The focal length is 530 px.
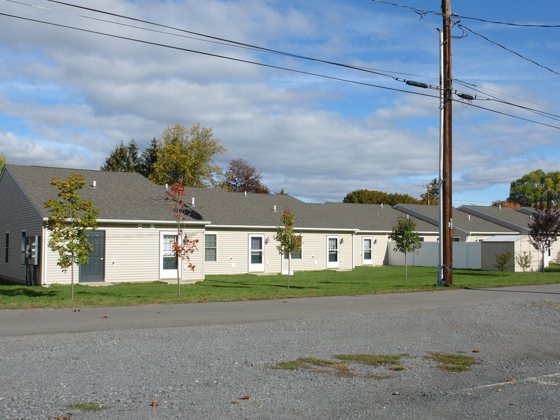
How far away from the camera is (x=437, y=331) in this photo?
10791 millimetres

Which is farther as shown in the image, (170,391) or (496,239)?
(496,239)

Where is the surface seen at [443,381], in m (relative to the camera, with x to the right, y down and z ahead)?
(2.14, 2.23, 6.78)

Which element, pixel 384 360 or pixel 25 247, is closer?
pixel 384 360

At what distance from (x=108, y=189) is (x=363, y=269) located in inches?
641

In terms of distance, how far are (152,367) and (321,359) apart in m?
2.48

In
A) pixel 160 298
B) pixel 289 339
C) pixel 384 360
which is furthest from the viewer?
pixel 160 298

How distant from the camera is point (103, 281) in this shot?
73.6 feet

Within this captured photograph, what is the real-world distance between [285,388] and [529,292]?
15.5m

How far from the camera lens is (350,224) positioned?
34954 millimetres

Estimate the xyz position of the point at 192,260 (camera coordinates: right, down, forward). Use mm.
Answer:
(-4024, 2326, 24774)

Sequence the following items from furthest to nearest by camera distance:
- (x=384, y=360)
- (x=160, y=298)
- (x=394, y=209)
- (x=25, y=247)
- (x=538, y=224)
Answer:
1. (x=394, y=209)
2. (x=538, y=224)
3. (x=25, y=247)
4. (x=160, y=298)
5. (x=384, y=360)

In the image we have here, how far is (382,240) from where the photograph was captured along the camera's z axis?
1491 inches

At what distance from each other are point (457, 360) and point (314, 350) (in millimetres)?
2314

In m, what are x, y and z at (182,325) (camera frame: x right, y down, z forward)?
(-2.08, 2.50, 11.57)

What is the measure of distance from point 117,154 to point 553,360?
199 ft

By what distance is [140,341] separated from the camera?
9695 mm

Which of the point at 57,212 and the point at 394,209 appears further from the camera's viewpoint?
the point at 394,209

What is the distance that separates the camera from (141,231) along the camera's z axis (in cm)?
2327

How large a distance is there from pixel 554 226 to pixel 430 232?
9017 mm

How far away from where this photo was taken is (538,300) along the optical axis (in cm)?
1628

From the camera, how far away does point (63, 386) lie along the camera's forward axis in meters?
6.61

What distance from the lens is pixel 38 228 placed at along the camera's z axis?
22.1m
